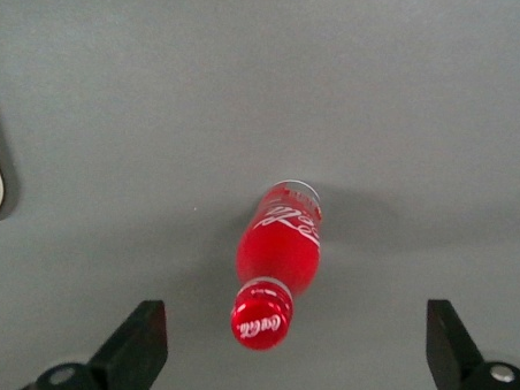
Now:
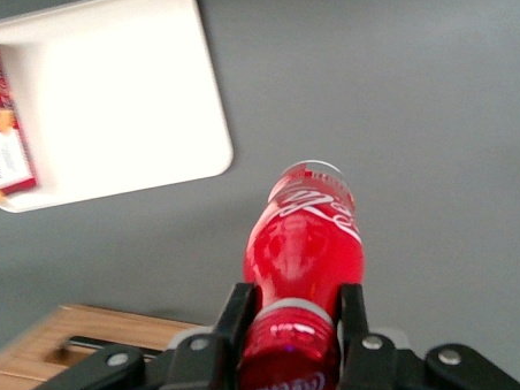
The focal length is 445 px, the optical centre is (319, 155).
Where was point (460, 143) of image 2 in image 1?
[377, 168]
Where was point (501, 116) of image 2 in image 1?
[441, 125]
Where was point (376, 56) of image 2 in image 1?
[235, 27]
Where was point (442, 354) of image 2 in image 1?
on the gripper
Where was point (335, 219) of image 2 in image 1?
moved
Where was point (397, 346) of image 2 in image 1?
on the gripper
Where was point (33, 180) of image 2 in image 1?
out of view
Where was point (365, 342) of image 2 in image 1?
on the gripper
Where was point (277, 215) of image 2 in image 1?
moved
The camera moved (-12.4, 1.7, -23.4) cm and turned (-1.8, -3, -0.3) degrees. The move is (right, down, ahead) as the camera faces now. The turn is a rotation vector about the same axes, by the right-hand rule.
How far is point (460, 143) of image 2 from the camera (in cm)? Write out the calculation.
Match in image 1: (377, 168)
Lens distortion: small
Corrected for the turn = (377, 168) rotated by (1.8, 3, 0.3) degrees = (401, 154)
Disparity in x = 401 - 460 = -59 px
Pixels from centre = 401 - 319 = 82 px
Depth = (focal length × move right - pixels from centre × move ahead) / disparity = (445 × (-12.4) - 82 × (-23.4)) / (-59) = (-5518 - (-1918.8)) / (-59) = -3599.2 / (-59) = 61.0 cm
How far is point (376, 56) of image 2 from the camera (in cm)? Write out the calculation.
Match in image 1: (235, 27)
Lens distortion: small
Corrected for the turn = (235, 27) rotated by (1.8, 3, 0.3) degrees = (259, 12)
Disparity in x = 259 - 376 = -117 px
Pixels from centre = 259 - 319 = -60 px
Depth = (focal length × move right - pixels from centre × move ahead) / disparity = (445 × (-12.4) - (-60) × (-23.4)) / (-117) = (-5518 - 1404) / (-117) = -6922 / (-117) = 59.2 cm
